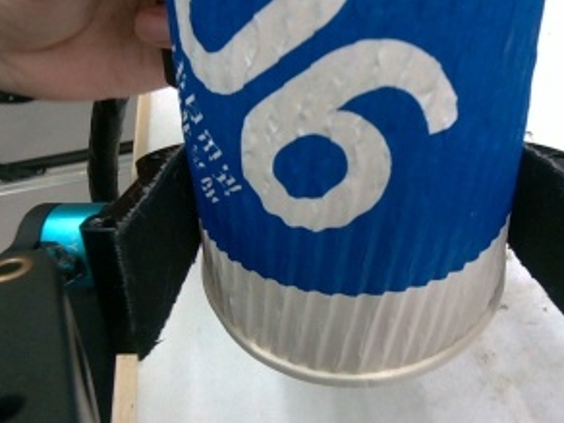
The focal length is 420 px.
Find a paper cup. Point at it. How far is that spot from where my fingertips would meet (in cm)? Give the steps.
Where the fingertips would meet: at (351, 222), depth ≈ 11.2 cm
Paper cup: at (354, 62), depth ≈ 6.0 cm
Ahead = object depth - fingertip depth = 6.0 - 11.2 = -5.2 cm
Right of the fingertips ≈ -0.4 cm
Down from the fingertips ≈ -2.7 cm
Straight-line distance = √(ahead² + right² + down²) = √((-5.2)² + (-0.4)² + (-2.7)²) = 5.9 cm
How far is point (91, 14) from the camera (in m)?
0.162
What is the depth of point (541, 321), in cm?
18.4
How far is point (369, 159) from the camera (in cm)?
6.6
